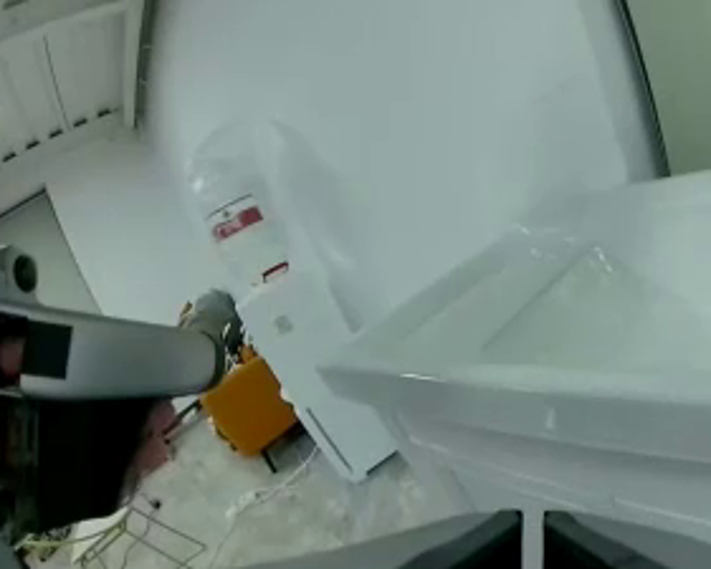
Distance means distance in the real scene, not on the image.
distance pixel 398,256 to pixel 315,476: 1175 millimetres.
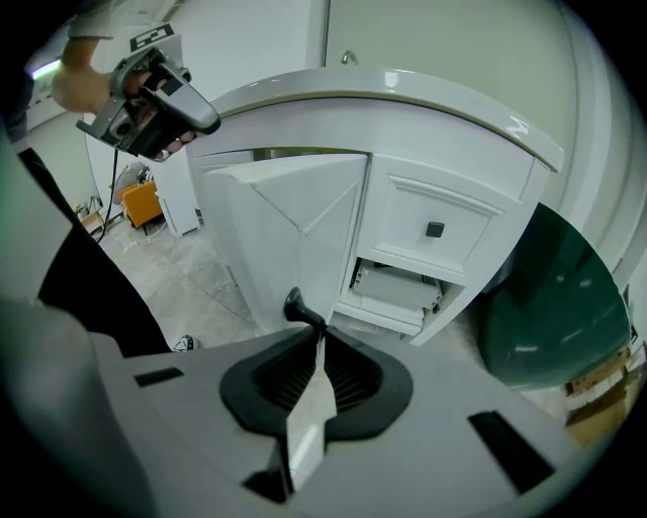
distance pixel 200,167 to the square black knob near 435,229: 686 millimetres.
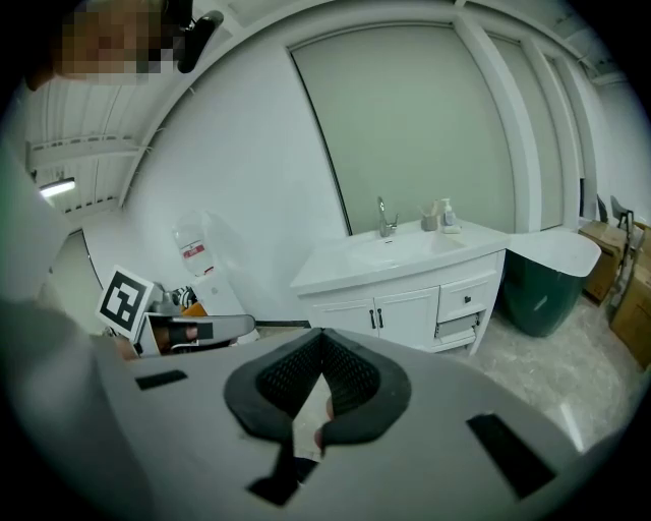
distance pixel 247,143 to pixel 456,221: 1562 millimetres.
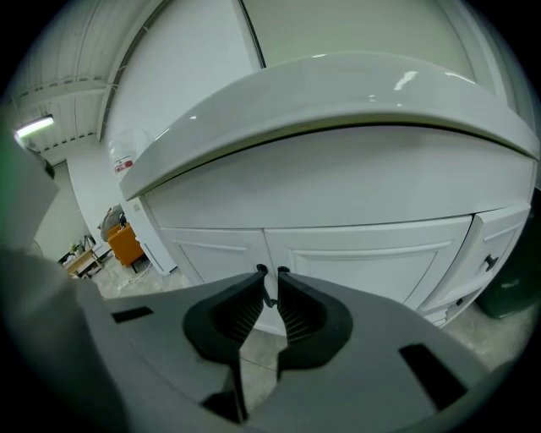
distance pixel 319,161 to the small dark handle near 270,302: 246 millimetres.
